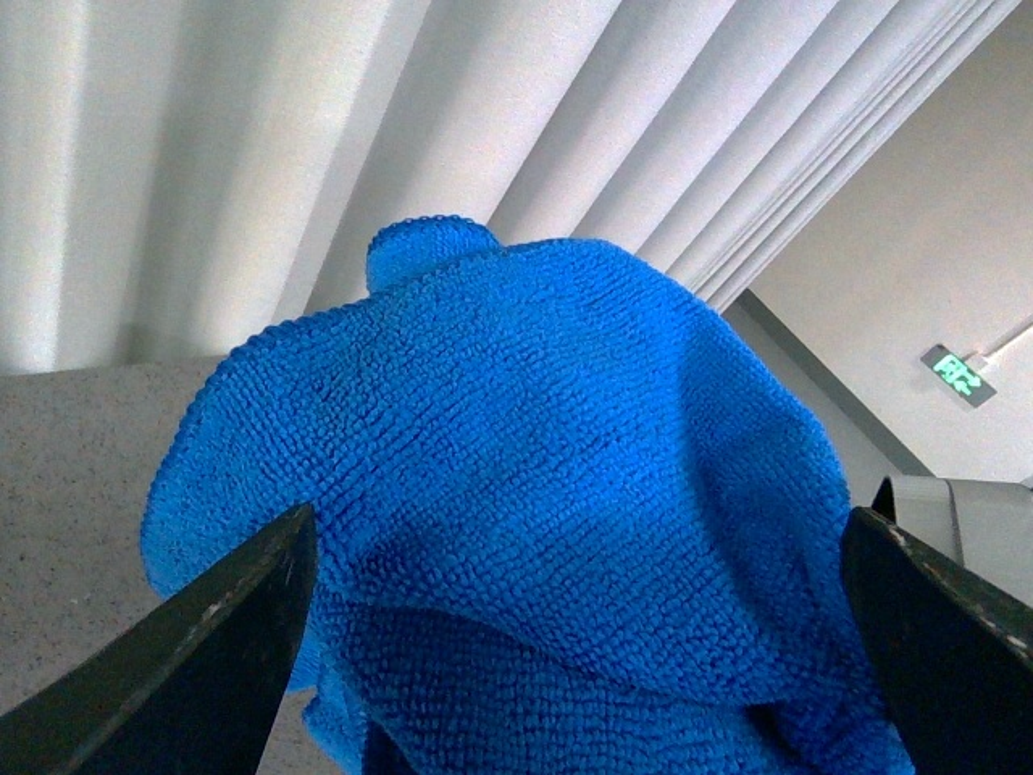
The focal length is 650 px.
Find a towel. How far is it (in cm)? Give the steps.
Position in the image: (533, 467)
Edge pixels: (150, 495), (848, 495)
Size in pixels = 848 - 150 = 698 px
Actual size ~ 12.5 cm
Distance = focal length * actual size / size in pixels = 650 * 12.5 / 698 = 11.6 cm
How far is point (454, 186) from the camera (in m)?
0.517
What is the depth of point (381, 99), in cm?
43.8
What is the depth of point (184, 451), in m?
0.116
